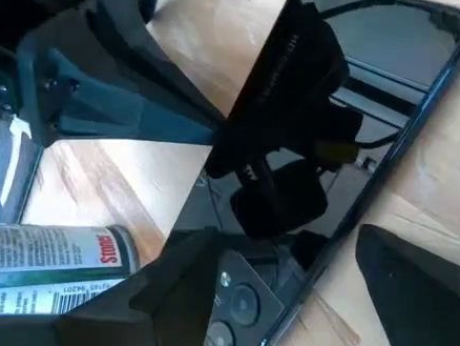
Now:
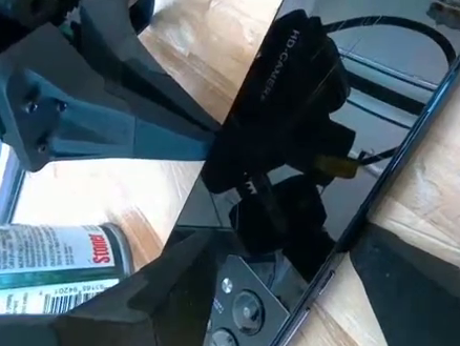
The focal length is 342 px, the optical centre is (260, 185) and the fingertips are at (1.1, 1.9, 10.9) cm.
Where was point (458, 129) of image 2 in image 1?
[457, 124]
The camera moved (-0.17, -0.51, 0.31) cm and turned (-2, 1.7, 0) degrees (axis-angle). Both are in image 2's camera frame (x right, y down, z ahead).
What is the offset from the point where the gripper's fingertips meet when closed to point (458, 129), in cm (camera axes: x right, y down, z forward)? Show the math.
Match in image 1: (457, 124)
Lens distortion: small
With the camera's turn undone = (457, 124) rotated by (2, -1.7, 0) degrees = (445, 113)
Disparity in y = 113 - 129 = -16 px
Pixels from centre = 113 - 185 = -72 px
Depth = (focal length * move down - pixels from centre * move ahead) / disparity = (342 * (-0.51) - (-72) * 0.31) / (-16) = (-174.42 - (-22.32)) / (-16) = -152.1 / (-16) = 9.5 cm
Right of the camera = (x - centre x) * depth / focal length = (458 - 260) * 9.5 / 342 = 5.5 cm
Down from the camera = (y - centre y) * depth / focal length = (129 - 185) * 9.5 / 342 = -1.6 cm
From the fingertips = (right, down, depth) - fingertips = (5.5, -1.6, 9.5) - (1.1, 1.9, 10.9) = (4.4, -3.5, -1.4) cm
Between the fingers? no
